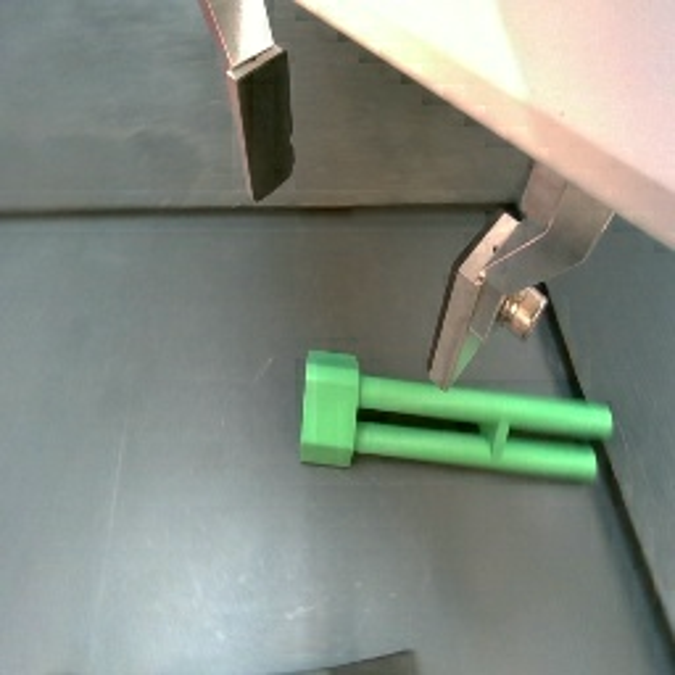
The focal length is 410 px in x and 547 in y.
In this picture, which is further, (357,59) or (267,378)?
(357,59)

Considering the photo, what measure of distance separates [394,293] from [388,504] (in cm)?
10.2

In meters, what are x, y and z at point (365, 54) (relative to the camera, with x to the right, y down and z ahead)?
(0.023, -0.137, 0.264)

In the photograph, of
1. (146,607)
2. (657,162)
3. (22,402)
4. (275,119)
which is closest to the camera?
(657,162)

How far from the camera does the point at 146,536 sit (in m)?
0.193

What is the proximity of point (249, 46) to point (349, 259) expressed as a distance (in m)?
0.154

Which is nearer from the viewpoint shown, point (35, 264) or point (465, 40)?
point (465, 40)

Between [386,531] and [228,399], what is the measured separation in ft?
0.322

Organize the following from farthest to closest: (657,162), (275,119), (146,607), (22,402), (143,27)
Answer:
(143,27)
(22,402)
(146,607)
(275,119)
(657,162)

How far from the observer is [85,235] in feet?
0.888

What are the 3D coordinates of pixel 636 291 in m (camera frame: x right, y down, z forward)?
(0.167, -0.019, 0.222)

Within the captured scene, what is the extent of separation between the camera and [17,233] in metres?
0.269

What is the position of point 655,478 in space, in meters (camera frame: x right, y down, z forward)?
(0.155, 0.051, 0.194)

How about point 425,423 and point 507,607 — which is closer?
point 507,607

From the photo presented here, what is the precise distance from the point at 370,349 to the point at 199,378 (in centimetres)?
9.9

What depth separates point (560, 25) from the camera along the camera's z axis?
64 mm

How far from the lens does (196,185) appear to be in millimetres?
274

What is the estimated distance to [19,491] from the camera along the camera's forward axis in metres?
0.199

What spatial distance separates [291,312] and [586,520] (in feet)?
0.588

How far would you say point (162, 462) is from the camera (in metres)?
0.208

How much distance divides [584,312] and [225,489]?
0.701 ft

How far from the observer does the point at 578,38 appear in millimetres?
63

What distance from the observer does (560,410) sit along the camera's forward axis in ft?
0.653
